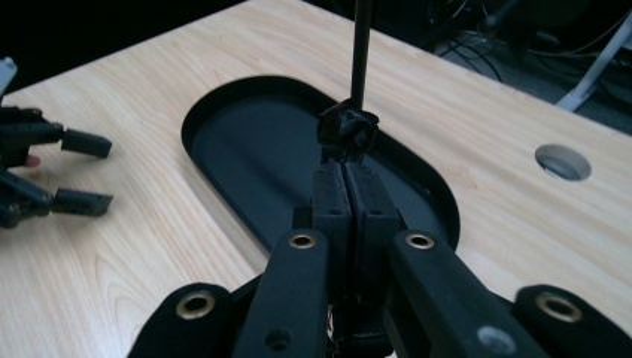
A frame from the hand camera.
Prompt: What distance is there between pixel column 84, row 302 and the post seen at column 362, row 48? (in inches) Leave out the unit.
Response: 11.3

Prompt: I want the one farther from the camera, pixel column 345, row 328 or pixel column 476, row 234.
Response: pixel column 476, row 234

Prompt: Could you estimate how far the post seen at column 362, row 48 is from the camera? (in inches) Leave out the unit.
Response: 9.8

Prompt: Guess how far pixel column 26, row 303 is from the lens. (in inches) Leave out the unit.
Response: 9.6

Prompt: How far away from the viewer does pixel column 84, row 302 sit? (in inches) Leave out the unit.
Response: 9.6

